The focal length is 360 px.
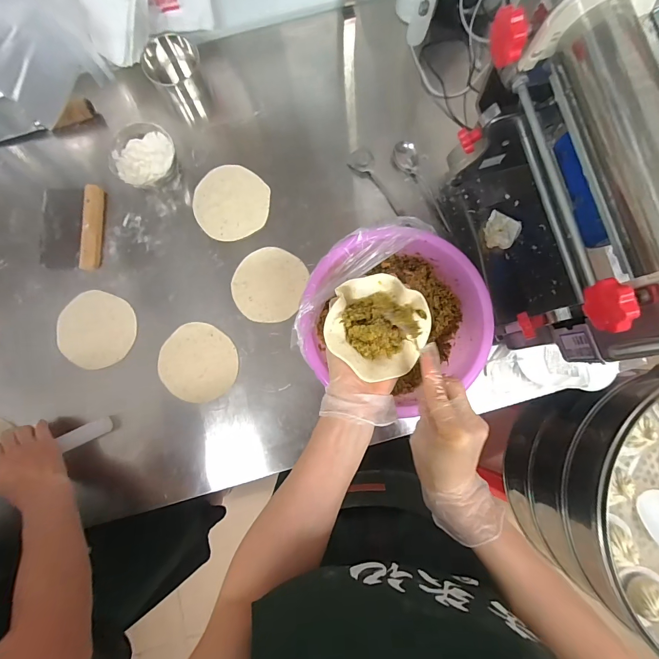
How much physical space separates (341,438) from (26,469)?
18.95 inches

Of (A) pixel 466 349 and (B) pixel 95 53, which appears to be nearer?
(A) pixel 466 349

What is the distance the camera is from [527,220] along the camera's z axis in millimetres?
635

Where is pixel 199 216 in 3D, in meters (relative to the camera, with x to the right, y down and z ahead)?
(-0.229, -0.199, 0.634)

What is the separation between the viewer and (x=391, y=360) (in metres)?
0.39

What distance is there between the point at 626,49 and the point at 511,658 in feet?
1.59

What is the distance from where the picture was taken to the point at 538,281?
0.62 m

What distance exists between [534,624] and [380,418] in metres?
0.22

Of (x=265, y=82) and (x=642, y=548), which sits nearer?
(x=642, y=548)

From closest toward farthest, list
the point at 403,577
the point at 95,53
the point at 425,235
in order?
the point at 403,577
the point at 425,235
the point at 95,53

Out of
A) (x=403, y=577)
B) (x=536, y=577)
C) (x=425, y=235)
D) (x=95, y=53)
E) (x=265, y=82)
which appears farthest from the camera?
(x=265, y=82)

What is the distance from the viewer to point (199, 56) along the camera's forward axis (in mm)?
636

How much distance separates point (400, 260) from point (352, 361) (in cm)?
25.8

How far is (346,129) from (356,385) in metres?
0.78

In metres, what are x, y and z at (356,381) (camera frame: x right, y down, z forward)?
(0.028, 0.054, 0.374)

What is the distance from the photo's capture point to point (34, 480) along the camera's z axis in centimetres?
51.4

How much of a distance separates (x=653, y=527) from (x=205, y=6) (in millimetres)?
1207

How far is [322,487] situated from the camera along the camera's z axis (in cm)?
35.3

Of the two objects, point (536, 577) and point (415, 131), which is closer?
point (536, 577)

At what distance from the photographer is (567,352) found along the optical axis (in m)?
0.42

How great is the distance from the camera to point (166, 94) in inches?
25.95

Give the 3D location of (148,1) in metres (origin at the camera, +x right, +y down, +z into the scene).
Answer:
(-0.284, -0.515, 0.562)

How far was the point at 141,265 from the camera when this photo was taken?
2.069 feet
